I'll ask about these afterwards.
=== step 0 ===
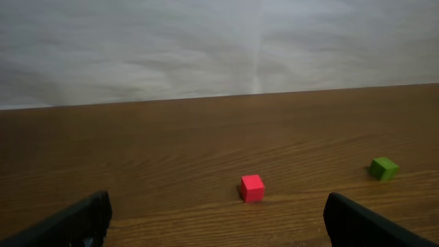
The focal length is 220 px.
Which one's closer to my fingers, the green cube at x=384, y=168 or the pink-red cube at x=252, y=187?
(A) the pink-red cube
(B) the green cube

(A)

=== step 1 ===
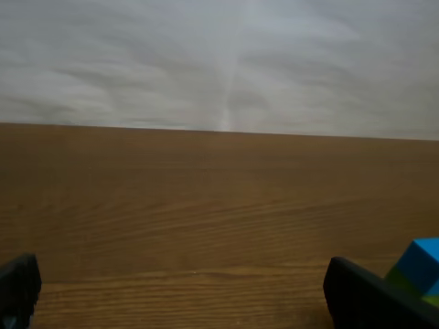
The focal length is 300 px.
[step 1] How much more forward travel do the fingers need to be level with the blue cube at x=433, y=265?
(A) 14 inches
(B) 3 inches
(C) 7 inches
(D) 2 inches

(B)

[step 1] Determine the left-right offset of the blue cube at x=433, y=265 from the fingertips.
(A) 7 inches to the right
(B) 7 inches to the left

(A)

